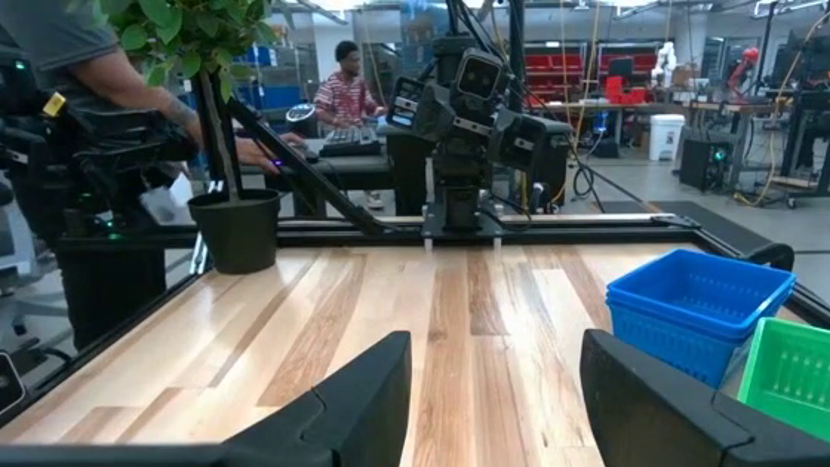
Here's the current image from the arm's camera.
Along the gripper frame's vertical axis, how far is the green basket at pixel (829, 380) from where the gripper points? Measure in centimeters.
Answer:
15.8 cm down
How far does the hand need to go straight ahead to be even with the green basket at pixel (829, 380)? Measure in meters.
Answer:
0.227 m
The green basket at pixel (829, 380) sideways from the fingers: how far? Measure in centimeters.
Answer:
29.0 cm to the right
